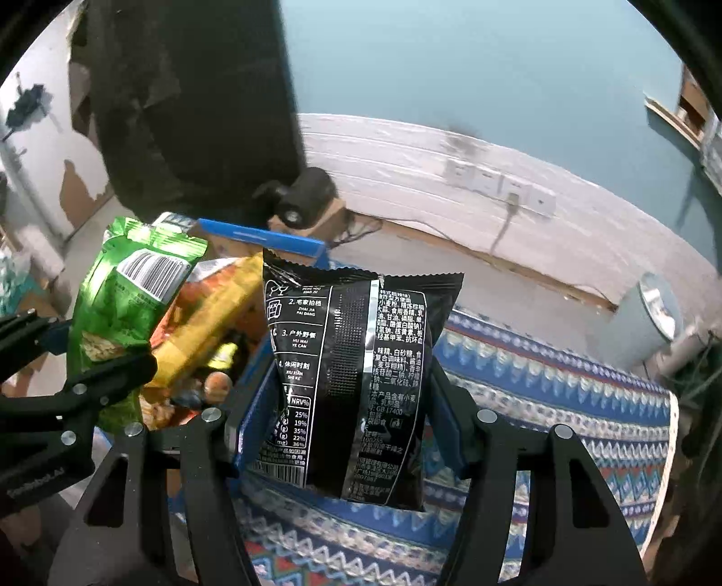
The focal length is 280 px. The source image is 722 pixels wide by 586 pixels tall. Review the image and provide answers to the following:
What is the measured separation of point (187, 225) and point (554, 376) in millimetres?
689

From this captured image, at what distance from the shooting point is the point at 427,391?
0.092 m

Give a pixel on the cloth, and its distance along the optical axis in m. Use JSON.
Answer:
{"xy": [564, 405], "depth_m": 0.268}

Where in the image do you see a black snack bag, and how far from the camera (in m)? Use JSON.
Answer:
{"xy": [356, 383], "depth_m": 0.089}

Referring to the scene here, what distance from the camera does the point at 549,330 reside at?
2.400 feet

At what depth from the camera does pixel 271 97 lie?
64.0 centimetres

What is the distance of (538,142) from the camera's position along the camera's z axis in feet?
1.722

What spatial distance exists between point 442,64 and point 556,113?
303 mm

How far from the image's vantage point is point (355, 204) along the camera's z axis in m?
0.986

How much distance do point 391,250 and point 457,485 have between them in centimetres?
79.4

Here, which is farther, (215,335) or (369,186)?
(369,186)

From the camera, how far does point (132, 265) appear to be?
0.339ft

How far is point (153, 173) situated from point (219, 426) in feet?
2.349

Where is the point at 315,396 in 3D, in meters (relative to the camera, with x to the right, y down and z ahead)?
(-0.015, 0.035, 0.088)

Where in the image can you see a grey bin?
(650,315)

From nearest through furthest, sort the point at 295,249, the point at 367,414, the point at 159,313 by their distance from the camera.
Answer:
the point at 367,414
the point at 159,313
the point at 295,249

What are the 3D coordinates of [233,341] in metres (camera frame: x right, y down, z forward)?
(-0.121, 0.047, 0.243)

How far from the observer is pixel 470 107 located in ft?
1.806

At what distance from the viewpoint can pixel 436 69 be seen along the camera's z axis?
1.663 feet

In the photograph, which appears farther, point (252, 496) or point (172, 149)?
point (172, 149)
